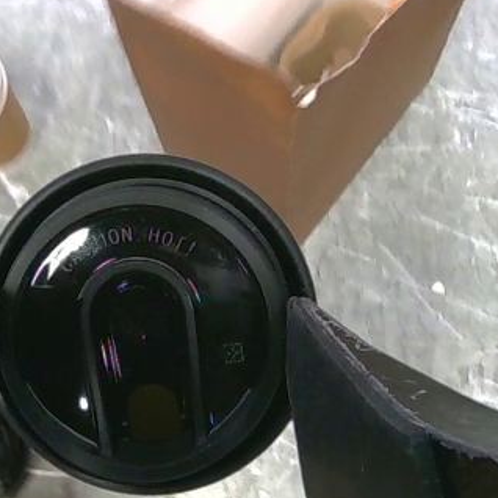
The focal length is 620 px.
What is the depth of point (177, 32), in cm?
26.2
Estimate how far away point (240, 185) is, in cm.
15.3
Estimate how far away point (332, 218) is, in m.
0.499
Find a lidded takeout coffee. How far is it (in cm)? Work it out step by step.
Location: (138, 382)
Edge pixels: (111, 488), (171, 157)
Apparent size = √((171 − 111)² + (488 − 157)²) = 336 px
Real size ≈ 8.2 cm
Depth = focal length × real size / apparent size = 620 × 8.2 / 336 = 15.1 cm
